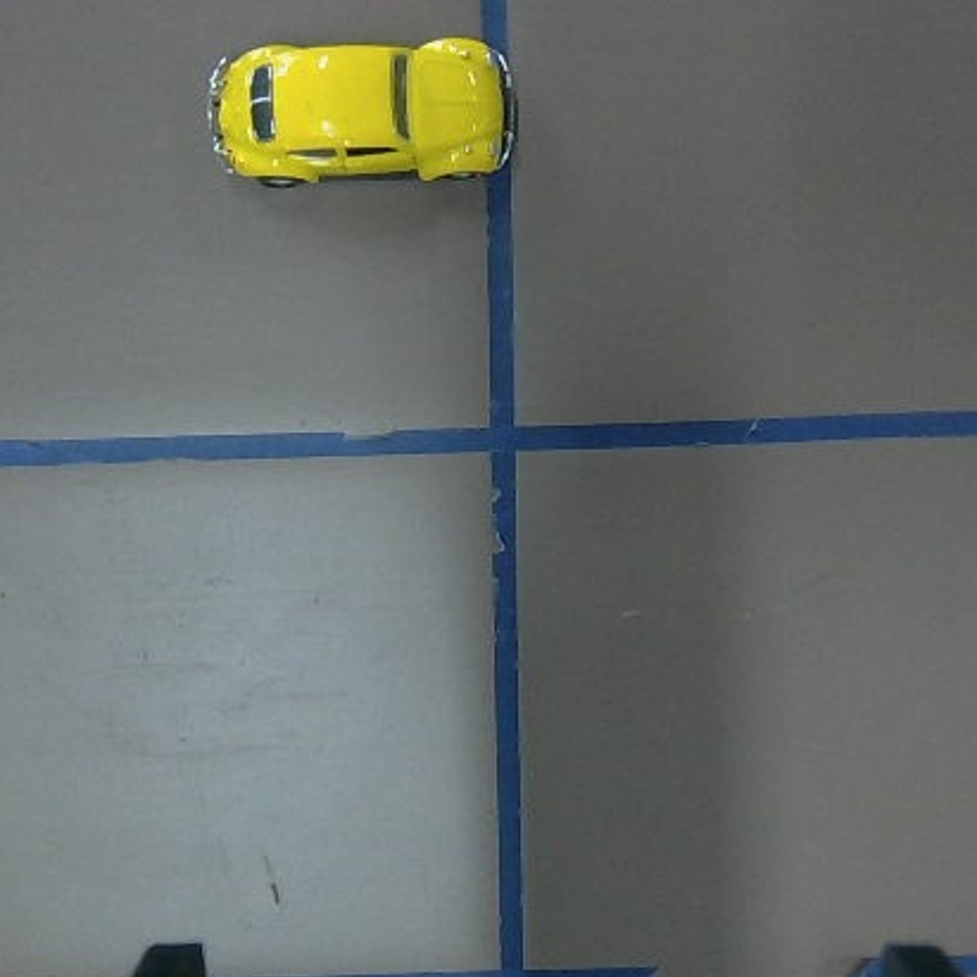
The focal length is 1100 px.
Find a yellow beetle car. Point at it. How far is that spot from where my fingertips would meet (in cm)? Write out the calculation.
Where the fingertips would meet: at (533, 969), depth: about 16.0 cm
Yellow beetle car: at (303, 117), depth: about 38.9 cm
Forward = object depth - fingertip depth = 38.9 - 16.0 = 22.9 cm
Right of the fingertips: about -6.5 cm
Down from the fingertips: about -21.8 cm
Straight-line distance = sqrt(forward^2 + right^2 + down^2) = sqrt(22.9^2 + (-6.5)^2 + (-21.8)^2) = 32.3 cm
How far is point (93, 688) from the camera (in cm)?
45.9
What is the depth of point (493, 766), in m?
0.47
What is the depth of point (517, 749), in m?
0.46
